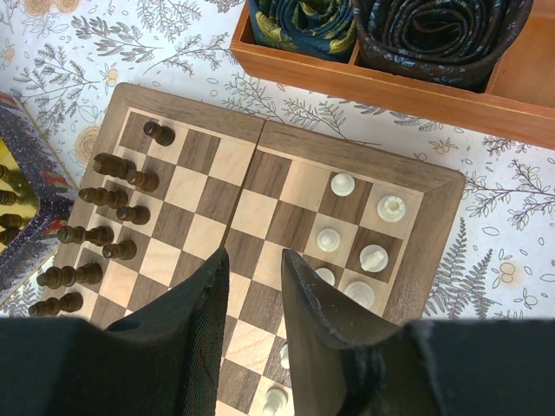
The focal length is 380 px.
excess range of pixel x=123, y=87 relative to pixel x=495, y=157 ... 5 centimetres.
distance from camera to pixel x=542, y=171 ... 26 centimetres.
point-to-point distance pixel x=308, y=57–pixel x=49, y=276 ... 23 centimetres.
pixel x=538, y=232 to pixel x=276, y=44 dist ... 22 centimetres.
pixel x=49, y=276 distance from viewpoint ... 25 centimetres.
